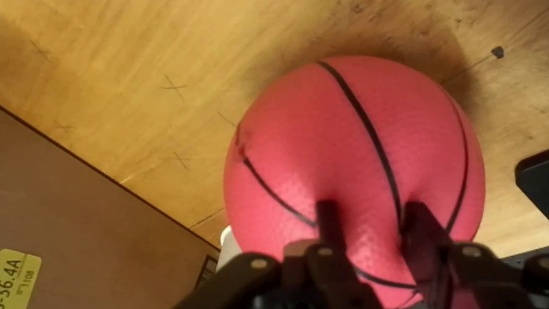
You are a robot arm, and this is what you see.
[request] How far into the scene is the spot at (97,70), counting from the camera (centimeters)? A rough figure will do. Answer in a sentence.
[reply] The depth of the spot at (97,70) is 28 cm.
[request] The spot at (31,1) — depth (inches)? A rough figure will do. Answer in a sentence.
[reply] Along the camera's viewing axis, the spot at (31,1) is 10 in out.
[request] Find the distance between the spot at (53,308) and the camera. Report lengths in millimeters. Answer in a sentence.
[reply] Measured from the camera, the spot at (53,308) is 301 mm away.
